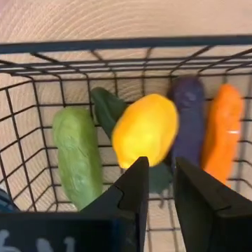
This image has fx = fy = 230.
Along the tool axis, the lemon at pixel (145, 131) sits beyond the tool tip by 8 cm.
